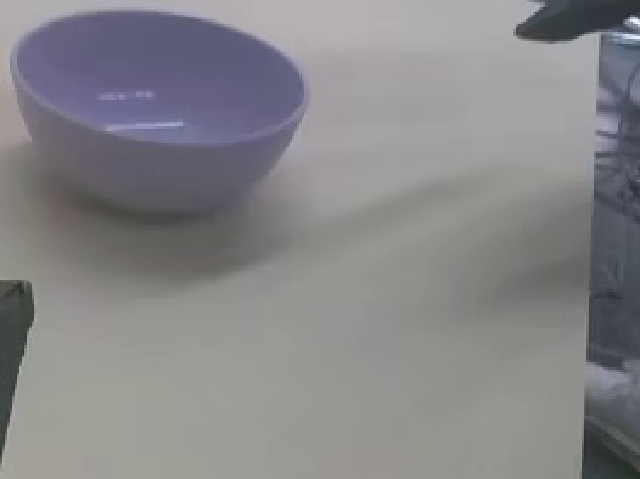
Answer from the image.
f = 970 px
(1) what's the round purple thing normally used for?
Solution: holding or serving food
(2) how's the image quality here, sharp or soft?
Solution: It's a bit soft and low-res, with fine detail smeared out.
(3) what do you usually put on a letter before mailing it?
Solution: a postage stamp
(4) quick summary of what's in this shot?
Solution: A purple bowl sits on a pale tabletop, with dark gripper parts at the edges and a cluttered area off to the right.
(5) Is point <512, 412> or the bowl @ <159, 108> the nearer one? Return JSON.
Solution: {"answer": "point <512, 412>"}
